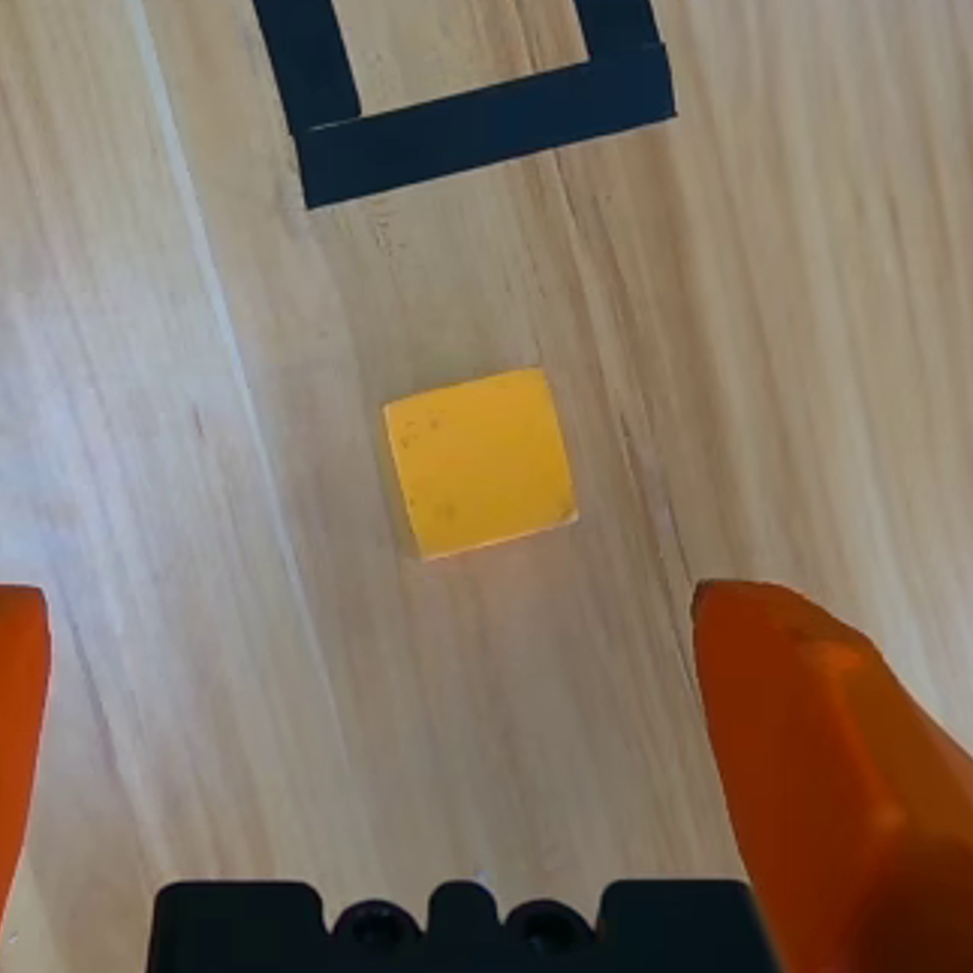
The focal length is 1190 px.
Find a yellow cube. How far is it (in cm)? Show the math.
Pixel: (486, 480)
Endpoints: (461, 382), (501, 540)
Span in the image = √((501 - 461)² + (540 - 382)²) = 163 px
Real span ≈ 3.8 cm
Depth = focal length × real span / span in the image = 1190 × 3.8 / 163 = 27.7 cm
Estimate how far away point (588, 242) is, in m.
0.315
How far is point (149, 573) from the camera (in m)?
0.316
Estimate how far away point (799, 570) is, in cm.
32.5
